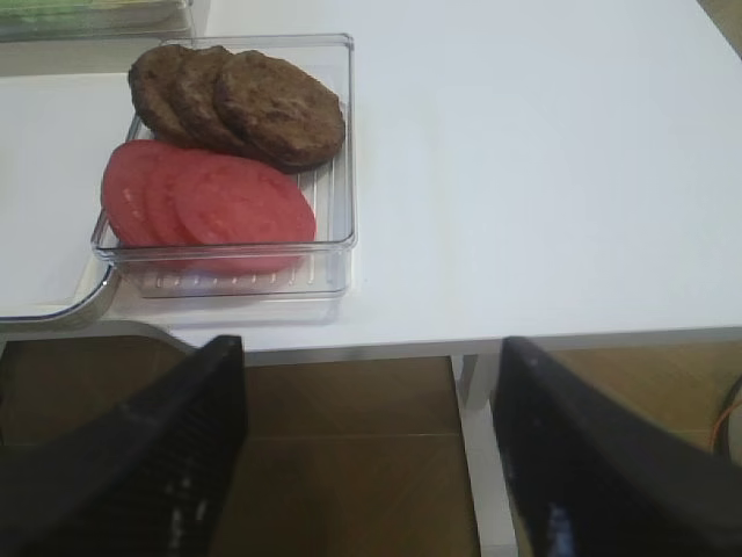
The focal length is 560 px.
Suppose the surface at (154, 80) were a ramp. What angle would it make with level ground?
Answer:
~22 deg
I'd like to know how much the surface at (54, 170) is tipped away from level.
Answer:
~0 deg
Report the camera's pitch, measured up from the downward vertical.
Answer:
~35 deg
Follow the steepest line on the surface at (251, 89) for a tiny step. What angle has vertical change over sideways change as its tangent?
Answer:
~38 deg
